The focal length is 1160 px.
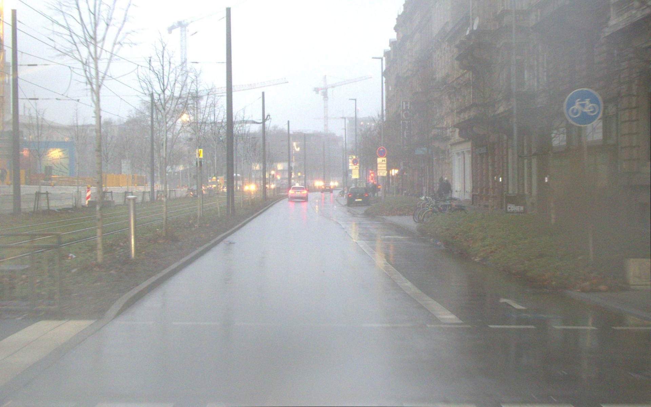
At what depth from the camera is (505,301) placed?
739 inches

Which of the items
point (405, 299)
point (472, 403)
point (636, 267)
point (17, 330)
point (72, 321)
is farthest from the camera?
point (405, 299)

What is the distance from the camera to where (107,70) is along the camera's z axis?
65.1 feet

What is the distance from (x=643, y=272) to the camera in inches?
700

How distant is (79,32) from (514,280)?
27.2ft

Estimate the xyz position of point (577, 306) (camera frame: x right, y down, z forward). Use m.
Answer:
(4.04, 1.69, 18.43)

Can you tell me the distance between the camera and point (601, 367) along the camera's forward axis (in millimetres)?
18352

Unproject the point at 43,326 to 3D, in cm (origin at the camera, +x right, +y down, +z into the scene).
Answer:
(-295, 133, 1225)

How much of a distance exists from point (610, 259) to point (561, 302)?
1027mm

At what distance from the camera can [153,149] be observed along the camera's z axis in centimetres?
5427

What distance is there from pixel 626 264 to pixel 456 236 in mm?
14177

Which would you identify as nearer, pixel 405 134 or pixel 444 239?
pixel 444 239

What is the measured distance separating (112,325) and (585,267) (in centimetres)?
896

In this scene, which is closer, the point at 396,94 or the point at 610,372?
the point at 610,372

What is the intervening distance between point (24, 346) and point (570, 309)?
10199mm

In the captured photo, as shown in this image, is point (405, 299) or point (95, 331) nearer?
point (95, 331)

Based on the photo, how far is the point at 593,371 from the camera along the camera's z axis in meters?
18.4

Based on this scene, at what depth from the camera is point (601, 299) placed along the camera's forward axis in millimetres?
18419

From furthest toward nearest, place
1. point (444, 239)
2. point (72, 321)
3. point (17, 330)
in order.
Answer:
point (444, 239) → point (72, 321) → point (17, 330)

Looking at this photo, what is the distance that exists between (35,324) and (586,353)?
9.46 m

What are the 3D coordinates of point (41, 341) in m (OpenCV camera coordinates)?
(-2.70, 1.36, 11.14)

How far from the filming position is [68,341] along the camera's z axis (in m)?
11.3

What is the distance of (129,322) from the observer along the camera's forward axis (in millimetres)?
12968
